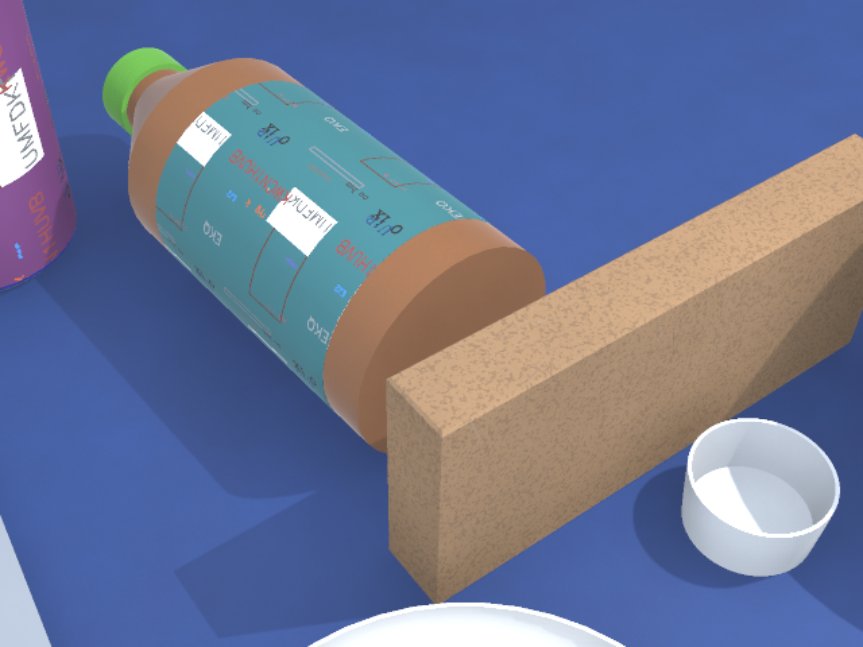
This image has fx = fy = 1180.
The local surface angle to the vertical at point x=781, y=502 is 90 deg.
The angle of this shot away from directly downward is 45 deg.
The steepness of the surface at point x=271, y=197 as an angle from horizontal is 32 deg.
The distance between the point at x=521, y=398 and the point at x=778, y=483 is 107 millimetres.
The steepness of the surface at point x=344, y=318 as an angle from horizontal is 52 deg.
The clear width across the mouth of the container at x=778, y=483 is 38 millimetres.
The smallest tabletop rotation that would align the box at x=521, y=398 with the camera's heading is 53 deg.
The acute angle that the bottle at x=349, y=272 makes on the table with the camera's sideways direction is 50 deg.
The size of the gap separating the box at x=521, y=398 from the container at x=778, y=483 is 8 millimetres.
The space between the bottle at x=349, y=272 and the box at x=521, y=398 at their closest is 21 millimetres.
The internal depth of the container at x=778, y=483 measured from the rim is 18 millimetres.
